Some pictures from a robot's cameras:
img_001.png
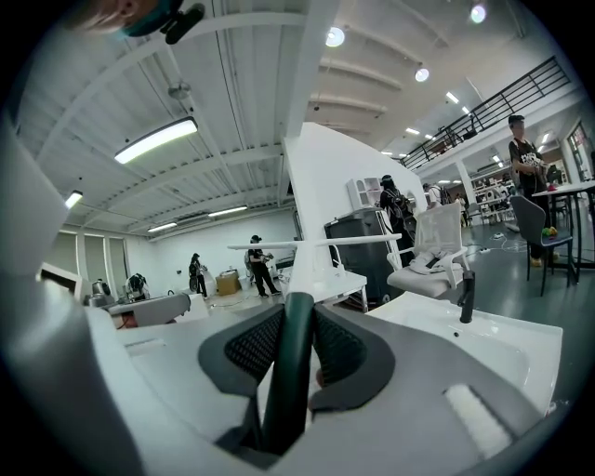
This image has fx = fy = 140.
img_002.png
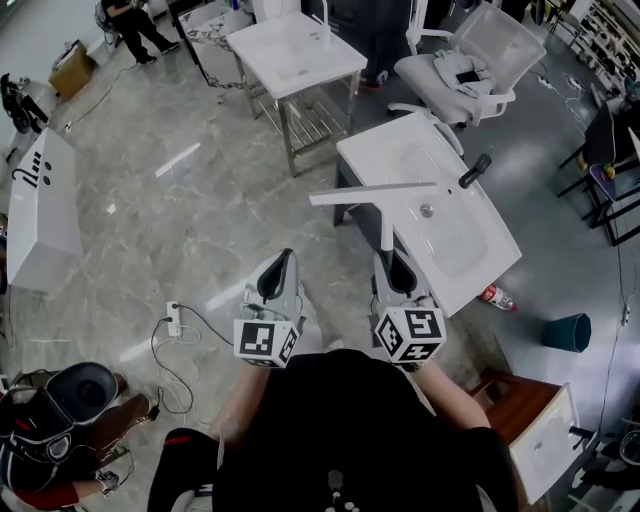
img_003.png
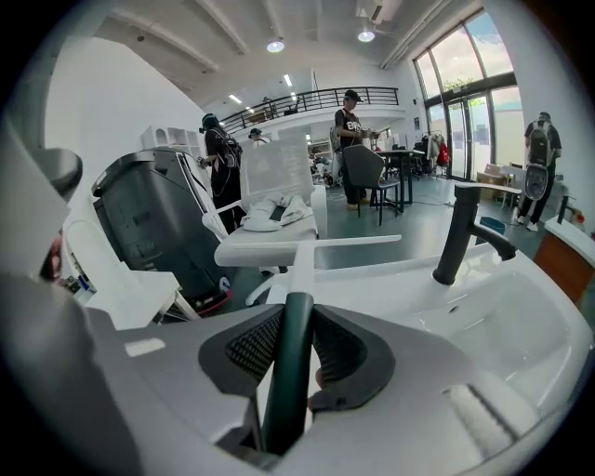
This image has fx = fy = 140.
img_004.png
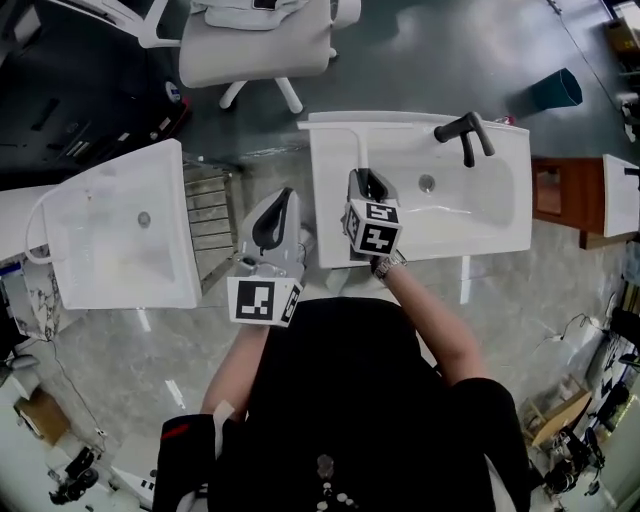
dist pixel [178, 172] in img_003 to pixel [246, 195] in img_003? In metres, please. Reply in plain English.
The Euclidean distance from pixel [178, 172] in img_003 to pixel [246, 195] in img_003 measures 0.45 m.
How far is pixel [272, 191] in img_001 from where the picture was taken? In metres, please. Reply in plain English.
Pixel [272, 191] in img_001 lies at roughly 3.87 m from the camera.
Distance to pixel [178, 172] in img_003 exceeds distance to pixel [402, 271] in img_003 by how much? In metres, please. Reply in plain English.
Behind pixel [402, 271] in img_003, at a greater camera distance, sits pixel [178, 172] in img_003, by 0.40 m.
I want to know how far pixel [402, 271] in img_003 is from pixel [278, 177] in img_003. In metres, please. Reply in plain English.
The Euclidean distance from pixel [402, 271] in img_003 to pixel [278, 177] in img_003 measures 0.74 m.
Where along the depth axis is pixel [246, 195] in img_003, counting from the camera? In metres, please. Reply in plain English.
The distance from the camera to pixel [246, 195] in img_003 comes out to 0.83 m.
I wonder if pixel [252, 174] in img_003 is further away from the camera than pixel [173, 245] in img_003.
Yep
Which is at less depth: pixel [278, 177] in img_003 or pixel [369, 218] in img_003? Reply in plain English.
Between pixel [369, 218] in img_003 and pixel [278, 177] in img_003, the nearer to the camera turns out to be pixel [278, 177] in img_003.
